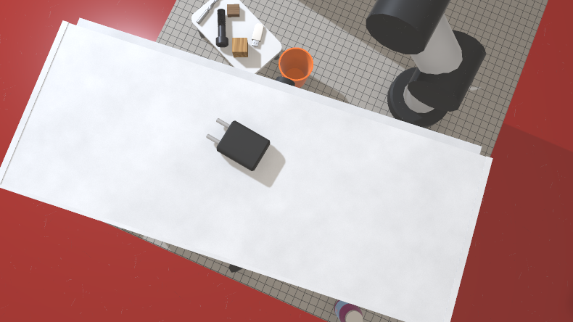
Query: The surface at x=96, y=25 to the cup at pixel x=296, y=65, how far (metres)? Roughly is fine.
Result: 0.55 m
Query: Next: depth of the cube at pixel x=240, y=47 minus depth of the surface at x=320, y=157. Answer in metres. Roughly is fine.
Result: 0.44 m
Query: Less than 0.43 m between the lens and the cup at pixel x=296, y=65?
Result: no
Query: The cube at pixel x=240, y=47 to the bolt at pixel x=221, y=30, how far (metres)? Roughly is fine.
Result: 0.06 m
Query: How far does the bolt at pixel x=221, y=30 lie from the point of view of this shot (metres)? Roughly is fine.
Result: 0.93 m
Query: dist the bottle at pixel x=349, y=314 to the surface at x=402, y=43 (metres)? Roughly is fine.
Result: 0.46 m
Query: Could you estimate how far the bottle at pixel x=349, y=314 is from the camera (metres)? Roughly is fine.
Result: 0.82 m
